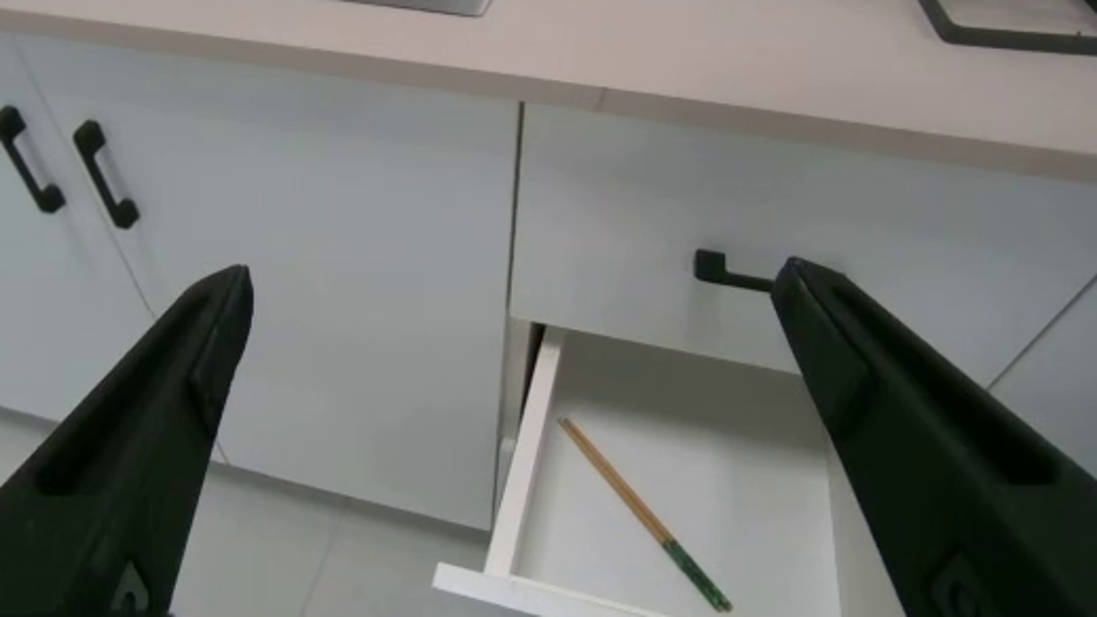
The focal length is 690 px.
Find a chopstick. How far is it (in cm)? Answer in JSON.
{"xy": [595, 457], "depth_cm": 71.0}
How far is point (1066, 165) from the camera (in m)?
0.37
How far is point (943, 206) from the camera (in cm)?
41.2
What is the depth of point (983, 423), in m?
0.09
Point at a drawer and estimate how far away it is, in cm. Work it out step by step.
Pixel: (971, 246)
Edges: (519, 217), (1071, 297)
Size in the image = √((1071 - 519)² + (297 - 217)²) = 558 px
True size ≈ 36.6 cm
Distance from the camera = focal length × true size / size in the image = 690 × 36.6 / 558 = 45.3 cm
